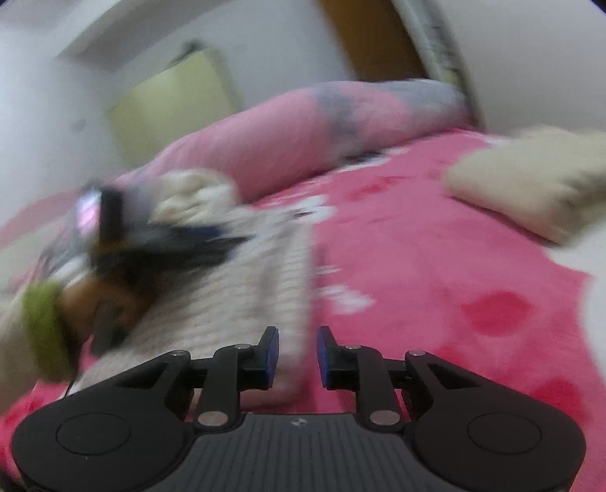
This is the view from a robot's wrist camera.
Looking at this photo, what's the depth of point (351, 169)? 78.2 cm
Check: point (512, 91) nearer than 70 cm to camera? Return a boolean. false
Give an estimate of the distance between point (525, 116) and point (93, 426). 177.4 cm
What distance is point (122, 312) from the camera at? 24.6 cm
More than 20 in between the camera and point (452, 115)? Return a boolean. true
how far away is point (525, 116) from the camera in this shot 111.0 cm
